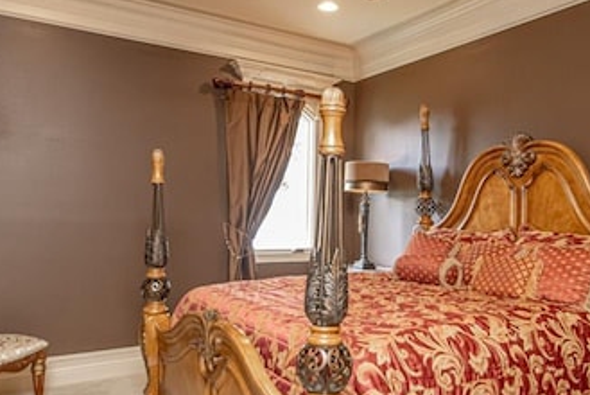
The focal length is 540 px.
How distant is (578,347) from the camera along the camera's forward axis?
2270 mm

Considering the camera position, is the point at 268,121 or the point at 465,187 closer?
the point at 465,187

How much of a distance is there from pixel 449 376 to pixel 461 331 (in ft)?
0.72

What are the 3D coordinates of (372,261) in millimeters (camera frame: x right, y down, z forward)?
(750, 615, 5115)

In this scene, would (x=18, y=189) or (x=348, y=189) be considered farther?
(x=348, y=189)

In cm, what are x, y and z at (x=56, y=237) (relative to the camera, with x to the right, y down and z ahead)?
(-173, 30, 407)

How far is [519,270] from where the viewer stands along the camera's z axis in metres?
2.92

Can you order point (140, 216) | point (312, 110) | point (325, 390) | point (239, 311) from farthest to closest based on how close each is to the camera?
point (312, 110), point (140, 216), point (239, 311), point (325, 390)

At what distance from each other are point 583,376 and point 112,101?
3710mm

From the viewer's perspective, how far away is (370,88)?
5.35m

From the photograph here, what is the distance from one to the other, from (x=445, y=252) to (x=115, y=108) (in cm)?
274

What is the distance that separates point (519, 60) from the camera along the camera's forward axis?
3.79 meters

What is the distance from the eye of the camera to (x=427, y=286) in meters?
3.36

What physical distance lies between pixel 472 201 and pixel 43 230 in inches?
124

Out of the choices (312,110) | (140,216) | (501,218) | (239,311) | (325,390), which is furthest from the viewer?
(312,110)

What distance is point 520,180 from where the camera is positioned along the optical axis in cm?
359

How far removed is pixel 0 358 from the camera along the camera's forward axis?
319 cm

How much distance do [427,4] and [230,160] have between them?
2030 mm

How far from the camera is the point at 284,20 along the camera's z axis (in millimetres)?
4618

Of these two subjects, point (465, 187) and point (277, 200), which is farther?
point (277, 200)

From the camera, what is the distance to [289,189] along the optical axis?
5.16m

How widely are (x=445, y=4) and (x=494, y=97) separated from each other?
0.83 m

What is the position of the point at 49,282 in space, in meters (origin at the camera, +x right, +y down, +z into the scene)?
(-1.77, 0.63, 4.03)
